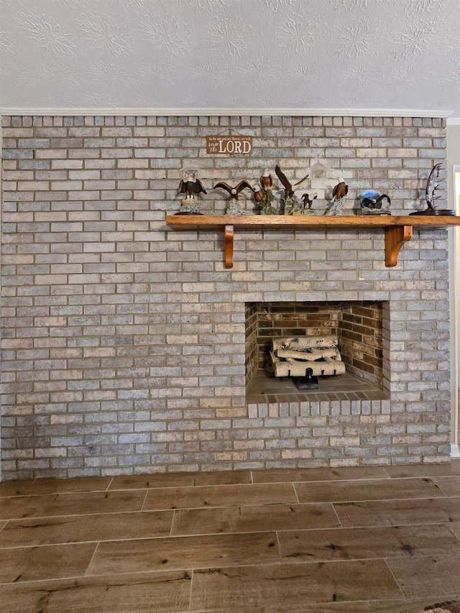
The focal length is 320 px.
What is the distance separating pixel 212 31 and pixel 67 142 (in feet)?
3.86

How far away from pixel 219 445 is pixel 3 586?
119 cm

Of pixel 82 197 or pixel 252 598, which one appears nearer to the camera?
pixel 252 598

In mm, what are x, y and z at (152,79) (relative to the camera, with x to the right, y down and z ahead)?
(-430, -1251, 1743)

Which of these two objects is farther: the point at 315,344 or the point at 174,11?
the point at 315,344

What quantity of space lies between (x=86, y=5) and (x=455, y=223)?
7.24 feet

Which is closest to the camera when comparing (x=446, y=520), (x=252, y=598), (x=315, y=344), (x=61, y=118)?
(x=252, y=598)

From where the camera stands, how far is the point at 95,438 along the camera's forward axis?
206 centimetres

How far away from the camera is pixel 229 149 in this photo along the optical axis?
2070mm

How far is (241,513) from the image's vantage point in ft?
5.60

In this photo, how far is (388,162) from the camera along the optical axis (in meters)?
2.13

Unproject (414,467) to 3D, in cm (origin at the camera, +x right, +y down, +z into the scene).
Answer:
(123, 108, 212)

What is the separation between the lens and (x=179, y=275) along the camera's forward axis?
2.09 meters

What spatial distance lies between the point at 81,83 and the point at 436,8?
5.80 ft

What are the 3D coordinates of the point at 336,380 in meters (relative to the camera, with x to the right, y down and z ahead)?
(0.84, 0.58, 2.50)

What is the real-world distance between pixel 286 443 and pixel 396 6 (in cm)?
234

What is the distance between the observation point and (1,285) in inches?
80.4

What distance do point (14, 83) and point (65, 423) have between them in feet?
6.67

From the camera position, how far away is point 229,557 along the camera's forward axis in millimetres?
1440

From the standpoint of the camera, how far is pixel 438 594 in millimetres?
1268

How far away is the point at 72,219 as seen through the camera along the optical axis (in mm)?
2064

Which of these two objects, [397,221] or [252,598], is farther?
[397,221]

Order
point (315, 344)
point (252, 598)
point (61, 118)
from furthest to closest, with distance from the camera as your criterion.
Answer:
point (315, 344), point (61, 118), point (252, 598)
